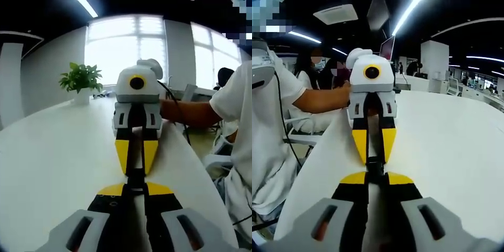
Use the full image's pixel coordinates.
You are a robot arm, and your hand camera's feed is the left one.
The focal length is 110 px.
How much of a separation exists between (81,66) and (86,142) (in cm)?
80.9

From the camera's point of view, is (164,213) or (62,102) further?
(62,102)

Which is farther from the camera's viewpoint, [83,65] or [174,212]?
[83,65]

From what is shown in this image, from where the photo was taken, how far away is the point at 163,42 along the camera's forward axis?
1.762 meters

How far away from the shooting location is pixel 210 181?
103mm

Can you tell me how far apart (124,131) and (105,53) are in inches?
94.85

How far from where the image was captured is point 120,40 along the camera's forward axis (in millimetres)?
1836

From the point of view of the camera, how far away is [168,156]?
169mm

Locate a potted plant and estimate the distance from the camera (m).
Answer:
[81, 79], 0.730 m

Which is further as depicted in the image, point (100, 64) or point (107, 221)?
point (100, 64)

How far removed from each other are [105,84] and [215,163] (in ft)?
7.487

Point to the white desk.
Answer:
[37,174]

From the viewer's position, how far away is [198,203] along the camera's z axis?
0.258ft

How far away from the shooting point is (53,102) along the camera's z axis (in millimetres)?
2232

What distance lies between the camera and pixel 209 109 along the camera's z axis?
271 millimetres

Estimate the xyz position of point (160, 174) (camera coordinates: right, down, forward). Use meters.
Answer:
(0.046, 0.065, 0.133)

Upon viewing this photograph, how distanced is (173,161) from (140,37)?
252.5cm

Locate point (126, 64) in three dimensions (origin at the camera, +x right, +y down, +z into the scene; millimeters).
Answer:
(3, -1263, 2025)

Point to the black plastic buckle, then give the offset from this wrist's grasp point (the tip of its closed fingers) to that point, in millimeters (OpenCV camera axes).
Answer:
(136,184), offset (8, 14, -2)

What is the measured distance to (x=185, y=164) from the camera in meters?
0.146
